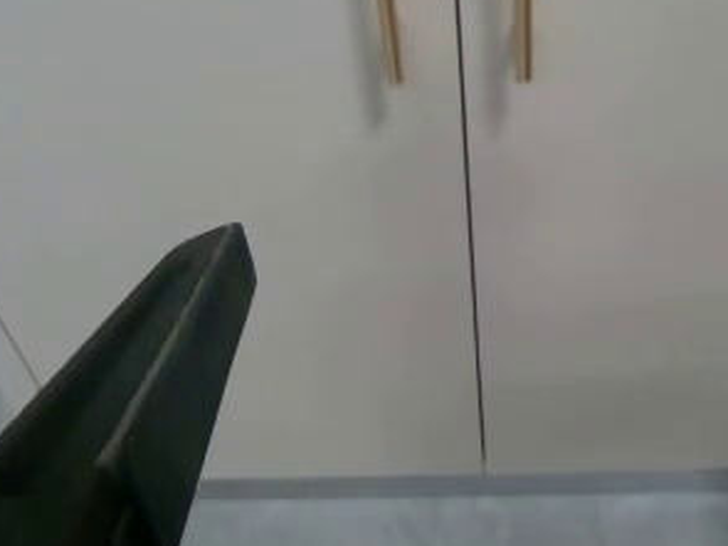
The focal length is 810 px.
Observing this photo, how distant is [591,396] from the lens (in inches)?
27.73

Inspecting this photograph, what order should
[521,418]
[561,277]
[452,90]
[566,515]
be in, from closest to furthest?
[452,90]
[561,277]
[521,418]
[566,515]

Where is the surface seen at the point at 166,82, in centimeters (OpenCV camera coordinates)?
(-12.5, -12.3, 54.4)

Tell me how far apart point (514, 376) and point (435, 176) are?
0.725 feet

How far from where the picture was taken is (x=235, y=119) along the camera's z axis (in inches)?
21.95

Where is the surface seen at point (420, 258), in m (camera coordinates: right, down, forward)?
(0.045, -0.011, 0.620)

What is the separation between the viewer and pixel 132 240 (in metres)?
0.637

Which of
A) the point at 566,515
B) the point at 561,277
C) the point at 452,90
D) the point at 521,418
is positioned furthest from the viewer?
the point at 566,515

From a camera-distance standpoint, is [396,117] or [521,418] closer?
[396,117]

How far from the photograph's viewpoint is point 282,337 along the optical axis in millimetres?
691

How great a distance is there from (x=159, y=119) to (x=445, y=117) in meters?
0.191

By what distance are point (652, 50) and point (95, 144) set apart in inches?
14.94

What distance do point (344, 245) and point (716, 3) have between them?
31.2 cm

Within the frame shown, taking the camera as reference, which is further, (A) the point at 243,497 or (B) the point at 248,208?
(A) the point at 243,497

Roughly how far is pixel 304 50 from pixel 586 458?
48.0 cm

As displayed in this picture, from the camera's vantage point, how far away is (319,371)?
28.25 inches

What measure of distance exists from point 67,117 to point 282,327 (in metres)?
0.228

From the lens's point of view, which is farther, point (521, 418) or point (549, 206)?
point (521, 418)

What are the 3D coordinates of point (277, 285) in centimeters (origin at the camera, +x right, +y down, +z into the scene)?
(-6.6, 1.0, 65.2)

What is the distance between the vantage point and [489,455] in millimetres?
778

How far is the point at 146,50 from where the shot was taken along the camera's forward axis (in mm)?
531

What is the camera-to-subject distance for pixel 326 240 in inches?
24.28

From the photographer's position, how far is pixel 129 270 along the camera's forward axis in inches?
25.91
